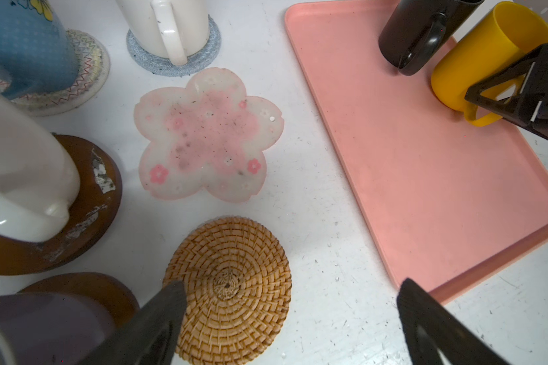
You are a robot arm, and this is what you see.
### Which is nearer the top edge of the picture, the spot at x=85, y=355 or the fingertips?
The fingertips are closer to the top edge than the spot at x=85, y=355.

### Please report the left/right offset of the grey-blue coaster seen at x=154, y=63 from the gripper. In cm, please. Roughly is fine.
Looks like 15 cm to the left.

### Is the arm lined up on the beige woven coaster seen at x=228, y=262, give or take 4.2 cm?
Nope.

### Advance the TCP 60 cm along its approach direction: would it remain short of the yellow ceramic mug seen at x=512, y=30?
Nope.

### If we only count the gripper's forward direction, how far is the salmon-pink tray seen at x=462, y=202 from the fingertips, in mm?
That'd be 152 mm.

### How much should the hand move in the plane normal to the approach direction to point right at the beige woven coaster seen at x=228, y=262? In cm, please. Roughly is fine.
Go 5 cm to the left and 7 cm down.

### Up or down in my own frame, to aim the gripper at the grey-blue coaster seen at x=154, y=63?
For pointing at the grey-blue coaster seen at x=154, y=63, the required vertical shift in the gripper frame is up.

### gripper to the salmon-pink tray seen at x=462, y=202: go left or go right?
Right, I think.

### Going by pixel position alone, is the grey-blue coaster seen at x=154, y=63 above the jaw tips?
Yep.

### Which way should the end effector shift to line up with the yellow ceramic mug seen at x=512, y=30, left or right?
Should be right.

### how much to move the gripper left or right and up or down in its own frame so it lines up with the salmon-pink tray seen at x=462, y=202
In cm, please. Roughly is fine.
To line the gripper up with the salmon-pink tray seen at x=462, y=202 in its own frame, it should move 21 cm to the right and 7 cm down.

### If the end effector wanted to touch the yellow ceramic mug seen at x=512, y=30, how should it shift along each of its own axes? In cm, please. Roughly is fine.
The TCP reaches the yellow ceramic mug seen at x=512, y=30 after a tool-frame translation of 27 cm to the right, 10 cm up and 24 cm forward.

